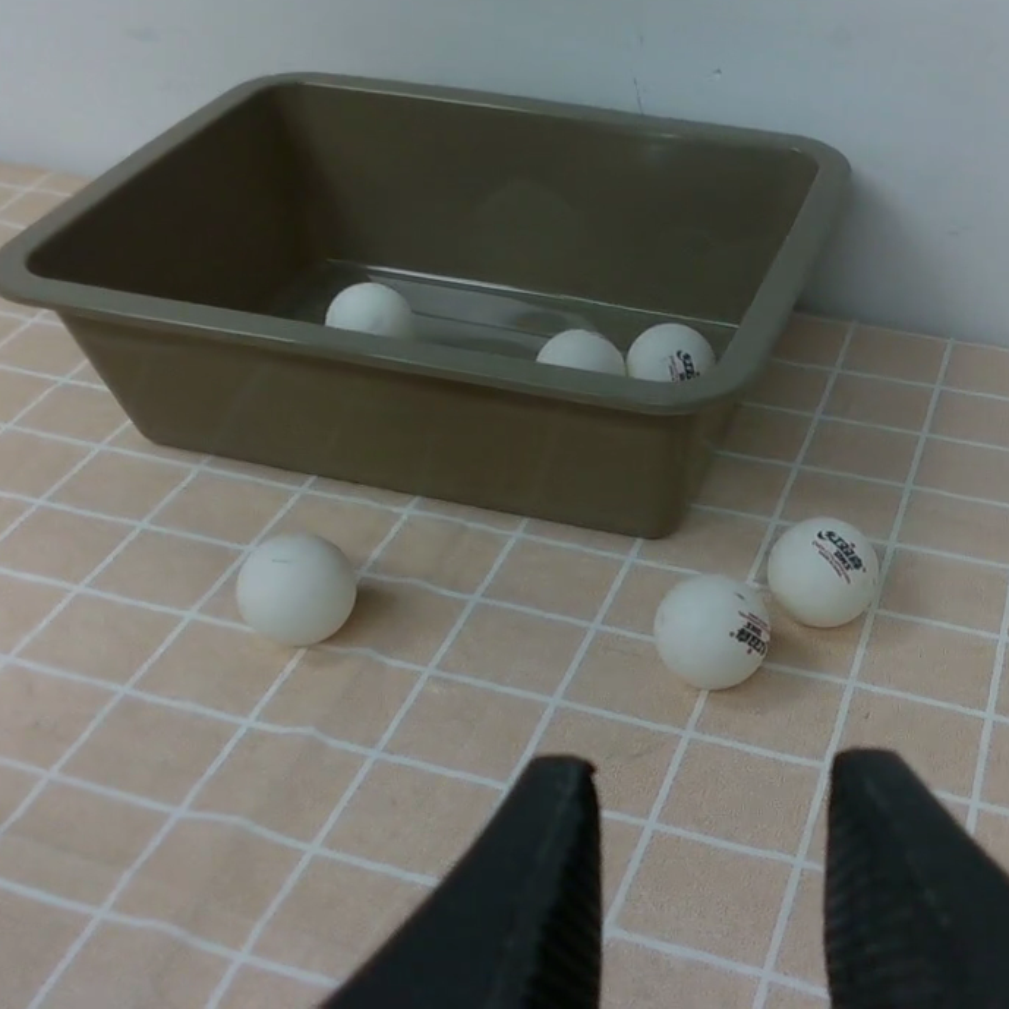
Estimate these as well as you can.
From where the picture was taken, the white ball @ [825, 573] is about four hundred sixty-six millimetres away.
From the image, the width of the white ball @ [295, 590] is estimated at forty millimetres.
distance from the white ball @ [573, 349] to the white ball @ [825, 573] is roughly one hundred seventy millimetres
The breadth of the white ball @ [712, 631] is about forty millimetres.
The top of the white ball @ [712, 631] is thirty-eight millimetres above the tabletop.
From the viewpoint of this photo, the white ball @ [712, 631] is four hundred forty-three millimetres away.
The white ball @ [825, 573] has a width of thirty-nine millimetres.
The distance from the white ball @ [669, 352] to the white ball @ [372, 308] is one hundred thirty-six millimetres.
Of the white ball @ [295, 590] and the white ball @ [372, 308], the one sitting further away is the white ball @ [372, 308].
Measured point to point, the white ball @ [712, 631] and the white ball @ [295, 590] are one hundred forty-six millimetres apart.
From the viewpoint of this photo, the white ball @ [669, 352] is five hundred eighty millimetres away.
